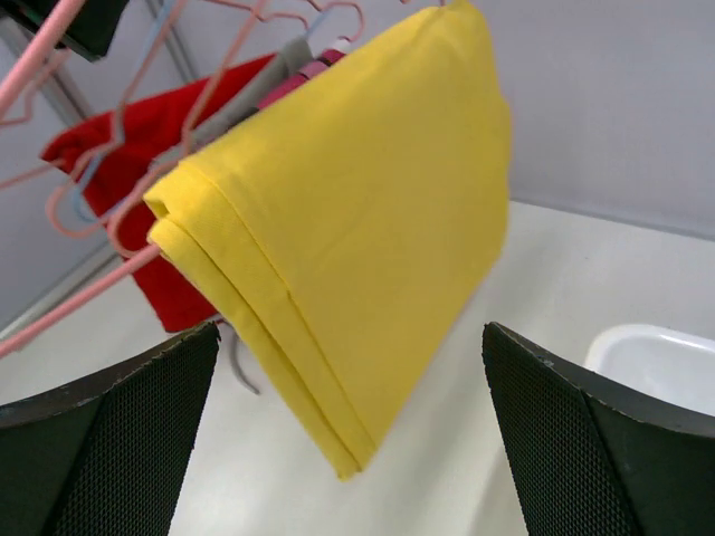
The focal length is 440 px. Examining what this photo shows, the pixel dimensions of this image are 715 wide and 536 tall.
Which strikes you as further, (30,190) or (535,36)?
(30,190)

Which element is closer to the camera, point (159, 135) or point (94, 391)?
point (94, 391)

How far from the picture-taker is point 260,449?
49.2 cm

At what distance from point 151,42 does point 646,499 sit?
98.7 centimetres

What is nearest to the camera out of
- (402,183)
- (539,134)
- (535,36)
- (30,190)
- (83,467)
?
(83,467)

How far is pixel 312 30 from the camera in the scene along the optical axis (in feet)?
2.23

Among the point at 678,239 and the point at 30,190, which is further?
the point at 30,190

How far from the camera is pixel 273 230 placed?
0.682ft

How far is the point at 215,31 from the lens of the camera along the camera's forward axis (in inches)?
31.91

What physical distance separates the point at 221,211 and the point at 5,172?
2.330 ft

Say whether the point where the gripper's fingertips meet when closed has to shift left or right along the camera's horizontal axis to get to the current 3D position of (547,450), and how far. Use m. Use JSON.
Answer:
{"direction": "right", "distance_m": 0.048}

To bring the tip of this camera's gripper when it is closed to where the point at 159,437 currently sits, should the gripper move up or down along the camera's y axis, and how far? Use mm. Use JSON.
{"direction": "down", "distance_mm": 21}

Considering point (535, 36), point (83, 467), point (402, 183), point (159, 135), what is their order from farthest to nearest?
point (535, 36), point (159, 135), point (402, 183), point (83, 467)

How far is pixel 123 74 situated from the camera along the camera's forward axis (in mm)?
802

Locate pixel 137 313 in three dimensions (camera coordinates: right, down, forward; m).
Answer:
(-0.341, 0.064, 0.676)

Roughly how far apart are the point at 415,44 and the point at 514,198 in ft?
1.67

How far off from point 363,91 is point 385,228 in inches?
3.27

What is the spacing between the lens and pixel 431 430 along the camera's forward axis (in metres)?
0.47

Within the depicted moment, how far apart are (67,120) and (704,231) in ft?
3.06

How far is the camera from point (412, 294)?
1.081ft

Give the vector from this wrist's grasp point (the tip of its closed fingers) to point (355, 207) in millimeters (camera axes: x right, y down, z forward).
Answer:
(3, -57, 102)

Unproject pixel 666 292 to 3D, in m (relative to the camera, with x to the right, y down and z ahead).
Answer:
(0.384, 0.025, 0.538)

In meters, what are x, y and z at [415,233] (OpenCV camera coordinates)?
(0.041, -0.027, 0.309)

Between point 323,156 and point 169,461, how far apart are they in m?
0.16

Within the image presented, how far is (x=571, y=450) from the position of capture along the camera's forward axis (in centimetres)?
9.0

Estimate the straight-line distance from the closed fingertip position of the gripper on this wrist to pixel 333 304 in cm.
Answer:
10.8

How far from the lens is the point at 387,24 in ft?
2.06
